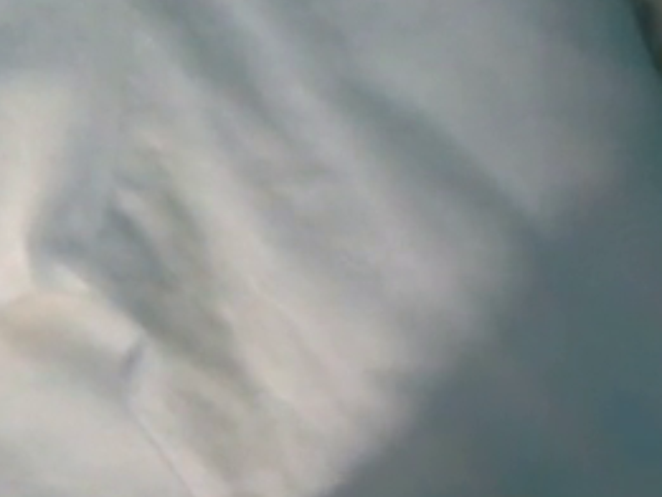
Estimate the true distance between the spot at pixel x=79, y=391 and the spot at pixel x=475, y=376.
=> 8.4 centimeters
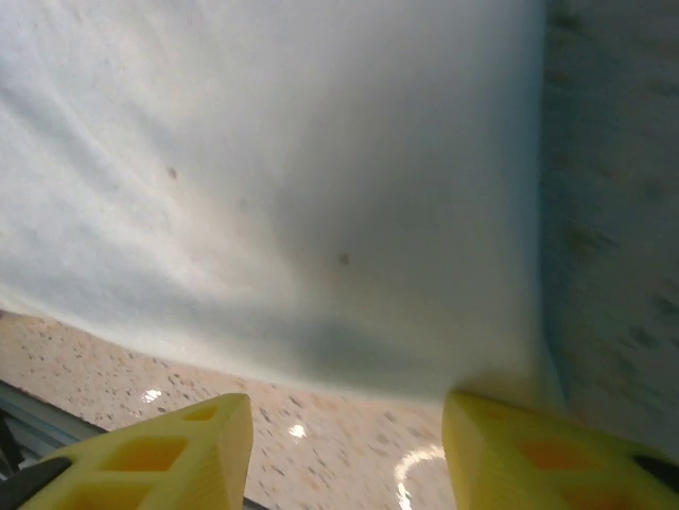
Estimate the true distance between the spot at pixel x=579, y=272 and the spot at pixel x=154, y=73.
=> 10.9 centimeters
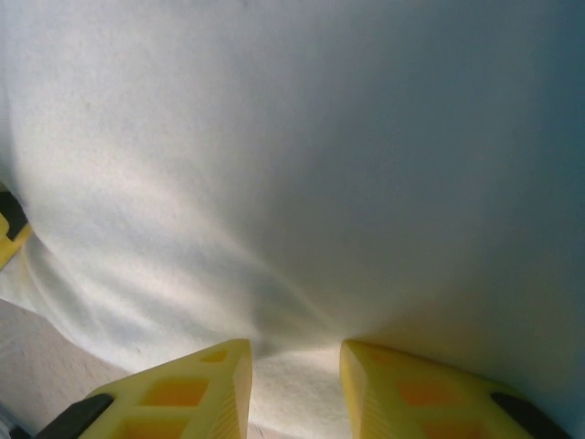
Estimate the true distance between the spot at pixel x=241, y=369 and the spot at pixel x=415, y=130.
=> 6.1 centimeters
